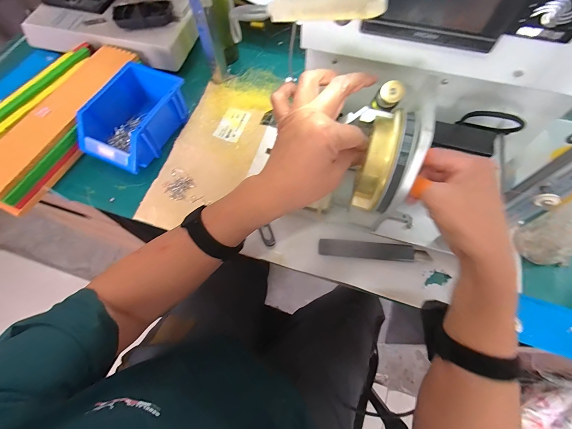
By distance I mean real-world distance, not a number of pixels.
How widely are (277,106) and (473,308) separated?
286 millimetres

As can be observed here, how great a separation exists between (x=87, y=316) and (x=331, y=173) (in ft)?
0.941

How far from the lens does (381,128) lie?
0.298 metres

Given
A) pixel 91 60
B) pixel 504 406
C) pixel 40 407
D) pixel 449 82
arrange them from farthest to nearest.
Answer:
pixel 91 60 > pixel 449 82 > pixel 504 406 > pixel 40 407

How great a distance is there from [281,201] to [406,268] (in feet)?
0.831

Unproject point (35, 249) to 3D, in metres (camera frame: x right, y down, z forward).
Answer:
(-1.134, 0.158, 1.261)

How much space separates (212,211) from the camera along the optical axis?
307 millimetres

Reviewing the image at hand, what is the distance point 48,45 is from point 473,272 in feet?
3.218

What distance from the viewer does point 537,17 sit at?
0.844 feet

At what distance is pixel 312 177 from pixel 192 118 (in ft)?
1.257

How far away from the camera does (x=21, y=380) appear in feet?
0.728

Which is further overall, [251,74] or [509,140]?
[251,74]

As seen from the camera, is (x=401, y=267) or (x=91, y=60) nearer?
(x=401, y=267)

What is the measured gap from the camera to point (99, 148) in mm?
485

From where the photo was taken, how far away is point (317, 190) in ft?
0.944

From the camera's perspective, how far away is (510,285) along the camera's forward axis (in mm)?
254

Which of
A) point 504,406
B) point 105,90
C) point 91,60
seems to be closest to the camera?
point 504,406

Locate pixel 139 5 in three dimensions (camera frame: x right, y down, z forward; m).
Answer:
(-0.311, -0.444, 0.591)

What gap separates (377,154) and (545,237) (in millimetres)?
301

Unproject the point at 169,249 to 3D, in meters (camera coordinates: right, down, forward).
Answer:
(-0.131, 0.039, 0.314)

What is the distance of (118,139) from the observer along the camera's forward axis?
0.527 m

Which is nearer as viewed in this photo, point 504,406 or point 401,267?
point 504,406

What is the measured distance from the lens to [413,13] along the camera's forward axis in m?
0.278
